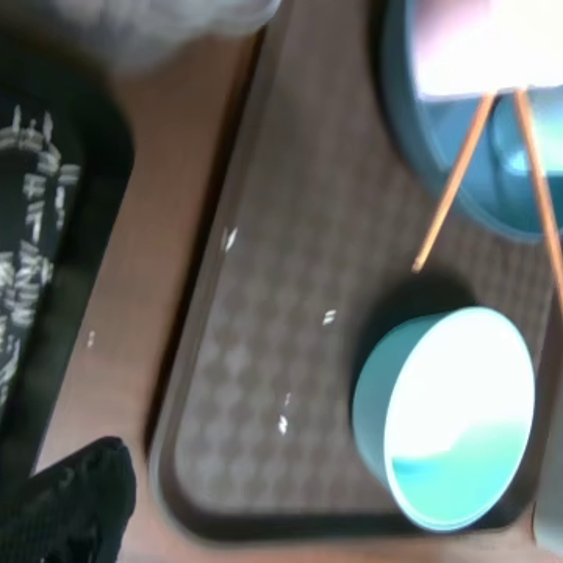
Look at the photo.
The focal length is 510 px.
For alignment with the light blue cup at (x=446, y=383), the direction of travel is right.
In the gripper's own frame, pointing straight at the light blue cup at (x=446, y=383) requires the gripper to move down.
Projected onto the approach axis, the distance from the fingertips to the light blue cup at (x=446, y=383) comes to 197 millimeters.
